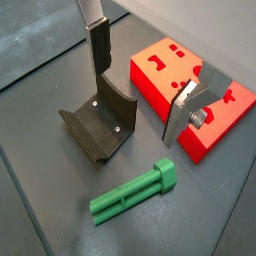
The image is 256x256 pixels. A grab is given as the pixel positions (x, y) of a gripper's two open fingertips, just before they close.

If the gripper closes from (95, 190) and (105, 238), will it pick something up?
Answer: No

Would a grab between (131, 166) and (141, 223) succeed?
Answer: Yes

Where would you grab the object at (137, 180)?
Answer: [[128, 176], [139, 211]]

